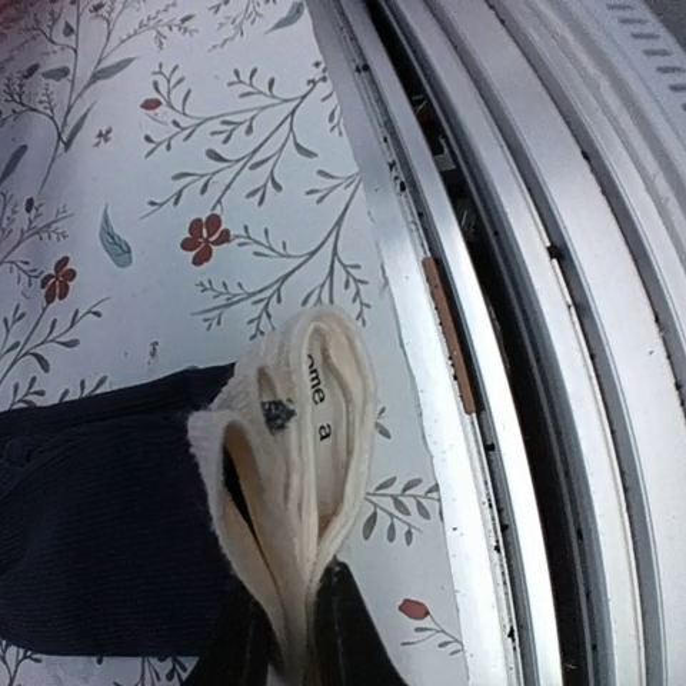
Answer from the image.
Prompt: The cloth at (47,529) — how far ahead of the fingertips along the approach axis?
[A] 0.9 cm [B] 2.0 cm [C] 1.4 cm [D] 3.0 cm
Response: [D]

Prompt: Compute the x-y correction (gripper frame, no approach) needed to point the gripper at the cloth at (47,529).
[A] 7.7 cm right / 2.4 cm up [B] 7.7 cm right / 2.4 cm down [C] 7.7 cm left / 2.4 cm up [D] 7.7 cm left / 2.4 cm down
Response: [D]

